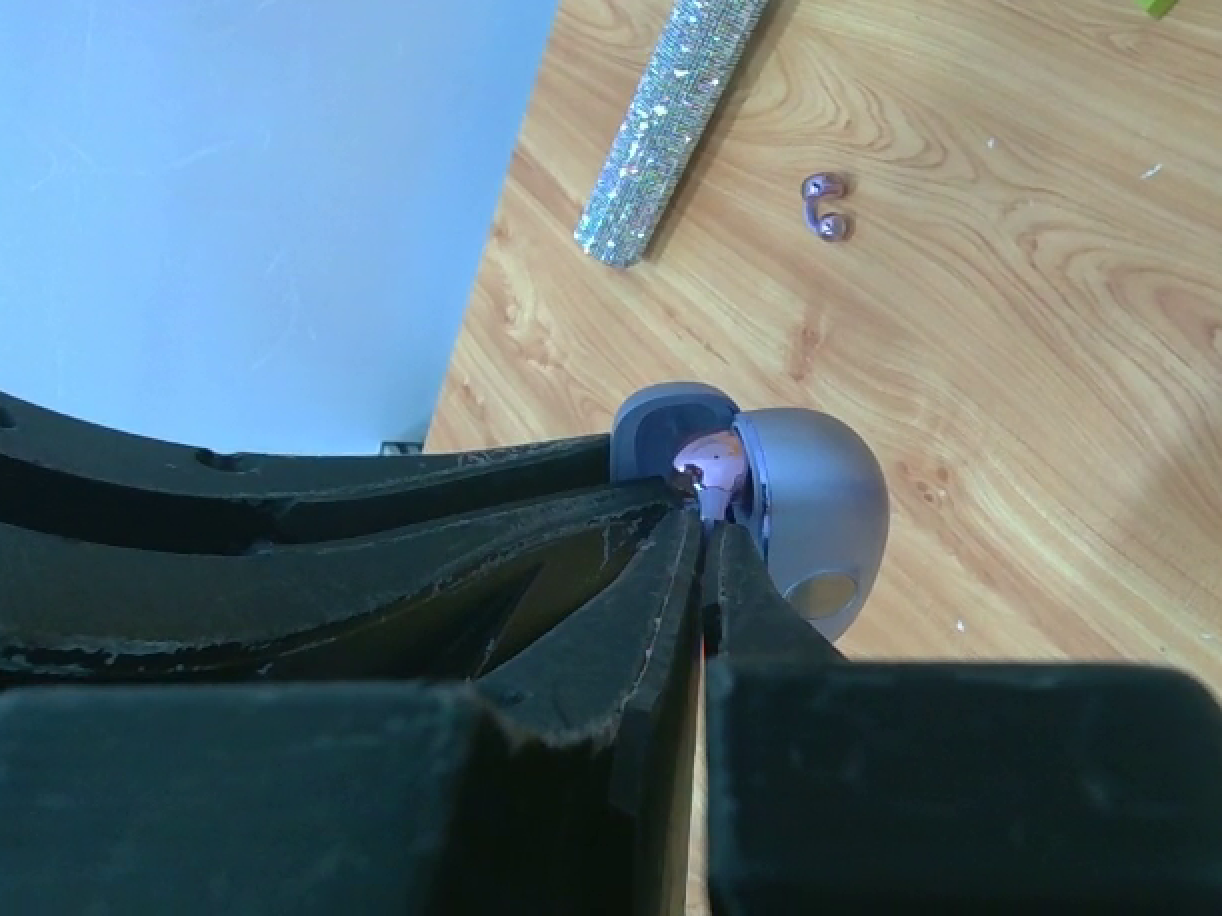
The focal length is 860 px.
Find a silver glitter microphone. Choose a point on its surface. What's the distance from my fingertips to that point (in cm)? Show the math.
Where the fingertips would meet: at (707, 535), depth ~ 14.9 cm
Silver glitter microphone: at (647, 185), depth ~ 43.9 cm
Ahead = object depth - fingertip depth = 43.9 - 14.9 = 29.0 cm
Right of the fingertips ~ -4.2 cm
Down from the fingertips ~ -14.4 cm
Straight-line distance = sqrt(ahead**2 + right**2 + down**2) = sqrt(29.0**2 + (-4.2)**2 + (-14.4)**2) = 32.6 cm
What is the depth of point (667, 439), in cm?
16.5
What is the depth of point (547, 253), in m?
0.565
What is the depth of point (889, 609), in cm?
35.5
